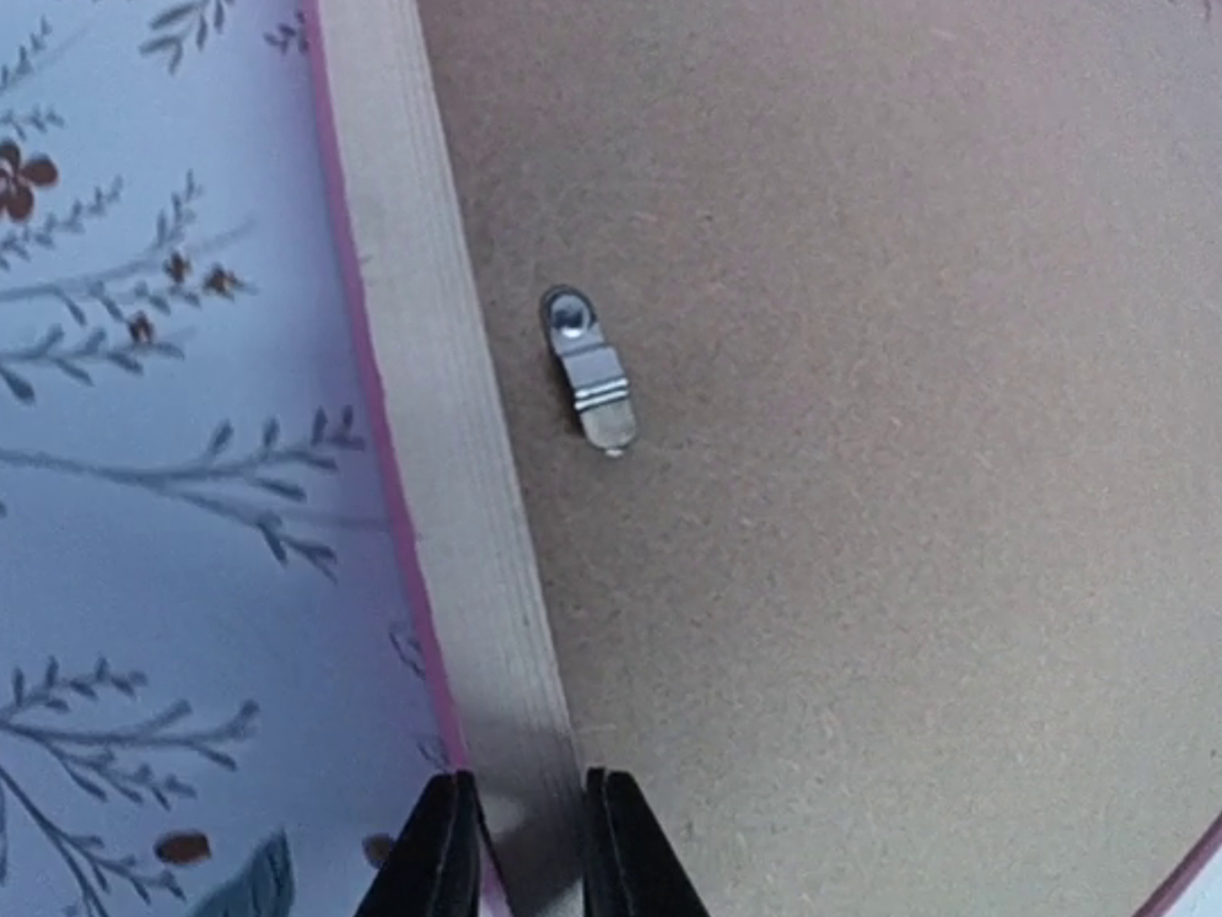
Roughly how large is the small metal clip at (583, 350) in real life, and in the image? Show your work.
True size ≈ 2.6 cm
Endpoints: (559, 287), (624, 451)
Size in pixels = √((624 - 559)² + (451 - 287)²) = 176 px
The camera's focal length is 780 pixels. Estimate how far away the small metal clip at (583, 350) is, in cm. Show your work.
Distance from the camera = focal length × true size / size in pixels = 780 × 2.6 / 176 = 11.5 cm
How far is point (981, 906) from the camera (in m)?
0.123
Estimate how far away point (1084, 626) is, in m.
0.134
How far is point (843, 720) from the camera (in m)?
0.116
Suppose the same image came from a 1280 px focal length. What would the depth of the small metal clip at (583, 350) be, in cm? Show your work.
Distance from the camera = focal length × true size / size in pixels = 1280 × 2.6 / 176 = 18.9 cm
